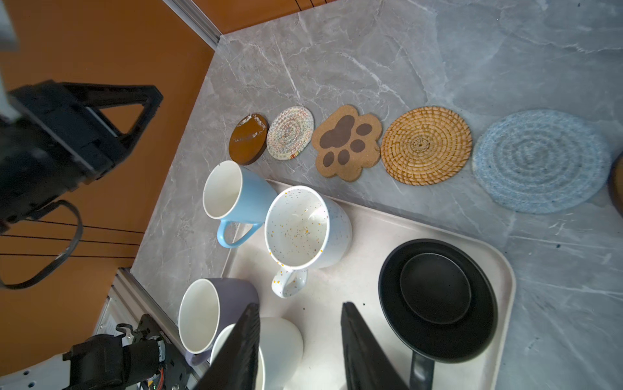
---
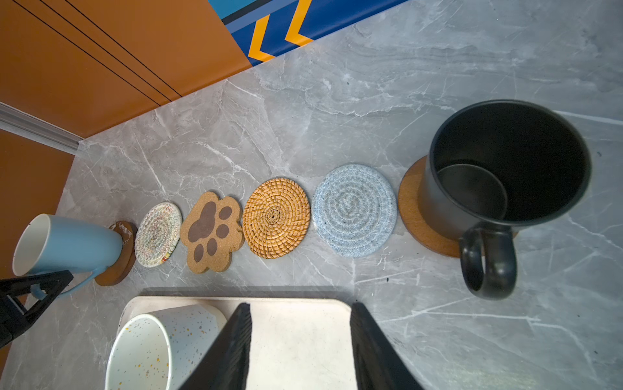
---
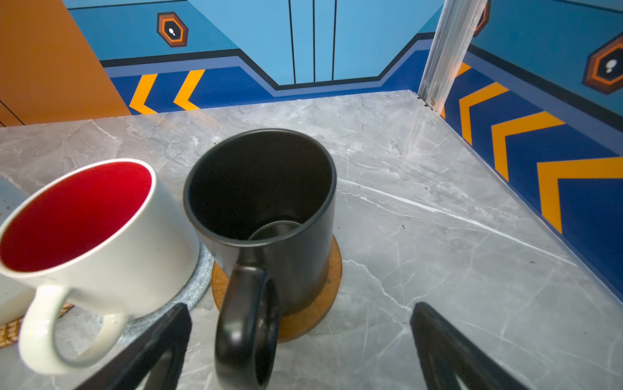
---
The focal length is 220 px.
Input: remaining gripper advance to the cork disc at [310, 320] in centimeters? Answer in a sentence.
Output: The cork disc at [310, 320] lies ahead of the gripper tips, along the gripper axis, by 3.9 cm.
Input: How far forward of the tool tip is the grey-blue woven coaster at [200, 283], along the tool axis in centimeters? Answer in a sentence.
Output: Moving straight along its axis, the tool tip reaches the level of the grey-blue woven coaster at [200, 283] after 7.1 cm.
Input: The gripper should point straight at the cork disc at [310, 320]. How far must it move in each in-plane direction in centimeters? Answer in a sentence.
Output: To face the cork disc at [310, 320] head-on, the hand should translate 0.6 cm right and 6.4 cm down.
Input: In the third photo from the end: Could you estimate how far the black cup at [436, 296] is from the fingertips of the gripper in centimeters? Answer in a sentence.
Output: The distance from the fingertips to the black cup at [436, 296] is 21.9 cm.
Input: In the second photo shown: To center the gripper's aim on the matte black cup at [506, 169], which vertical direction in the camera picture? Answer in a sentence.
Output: For the fingers to point right at the matte black cup at [506, 169], the wrist-cam view says move up.
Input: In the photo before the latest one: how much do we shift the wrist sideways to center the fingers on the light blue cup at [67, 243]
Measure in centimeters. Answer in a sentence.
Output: Centering the tool tip on the light blue cup at [67, 243] calls for a sideways translation of 34.7 cm left.
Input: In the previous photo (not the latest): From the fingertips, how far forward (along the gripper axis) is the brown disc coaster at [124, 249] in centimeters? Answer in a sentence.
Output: Depth-wise, along the approach, the brown disc coaster at [124, 249] lies in front of the fingers by 24.8 cm.
